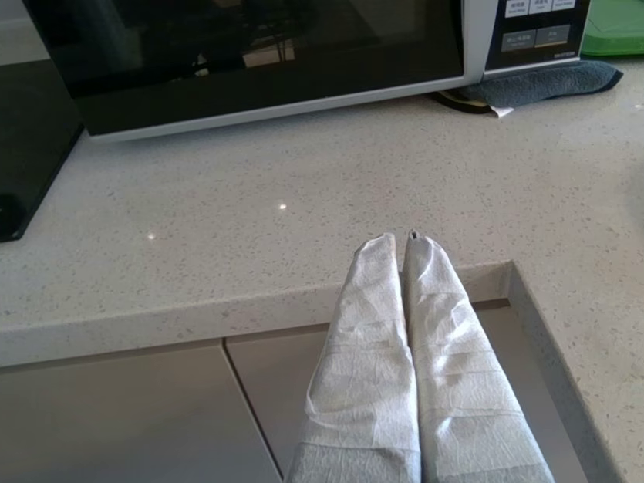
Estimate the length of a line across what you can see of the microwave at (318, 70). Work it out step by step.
True span: about 41.9 cm
Edges: (58, 70), (520, 70)
Span in the image = 520 - 58 = 462 px
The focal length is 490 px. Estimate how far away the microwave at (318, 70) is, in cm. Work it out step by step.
Distance = focal length * true span / span in the image = 490 * 41.9 / 462 = 44.4 cm
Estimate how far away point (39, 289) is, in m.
0.375
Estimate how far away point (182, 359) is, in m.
0.375
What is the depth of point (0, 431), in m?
0.408
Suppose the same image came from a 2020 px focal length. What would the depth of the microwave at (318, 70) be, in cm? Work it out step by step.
Distance = focal length * true span / span in the image = 2020 * 41.9 / 462 = 183.2 cm
